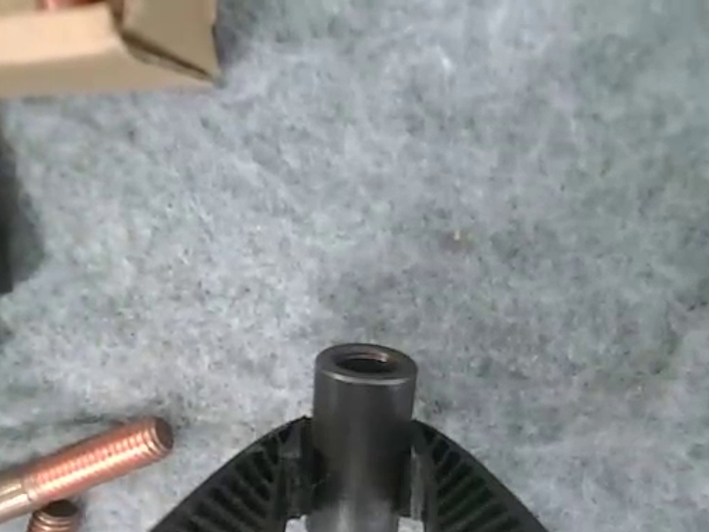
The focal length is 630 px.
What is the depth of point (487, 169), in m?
0.12
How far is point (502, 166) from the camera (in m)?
0.12
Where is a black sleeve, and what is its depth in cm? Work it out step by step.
Position in the image: (365, 400)
Endpoints: (314, 445), (410, 451)
Apparent span = √((410 − 314)² + (451 − 445)²) = 96 px
True span ≈ 1.7 cm
Depth = focal length × true span / apparent span = 630 × 1.7 / 96 = 11.2 cm
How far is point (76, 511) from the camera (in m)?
0.14
